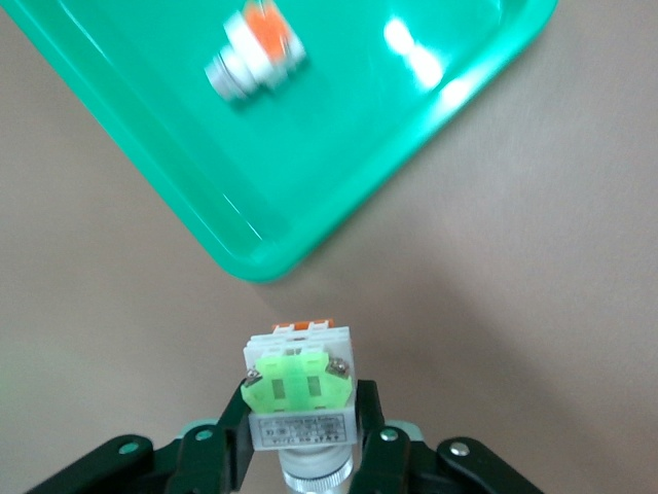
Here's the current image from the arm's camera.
The distance from the camera to pixel x=427, y=188 exceeds that to pixel x=133, y=470 by 15.3 centimetres.
The picture puts pixel x=546, y=203 at a depth of 23.9 centimetres.
The camera depth at the green tray located at x=339, y=166 is 26.8 centimetres.
From pixel x=546, y=203 to the green tray located at x=339, y=166 it is 13.1 centimetres.
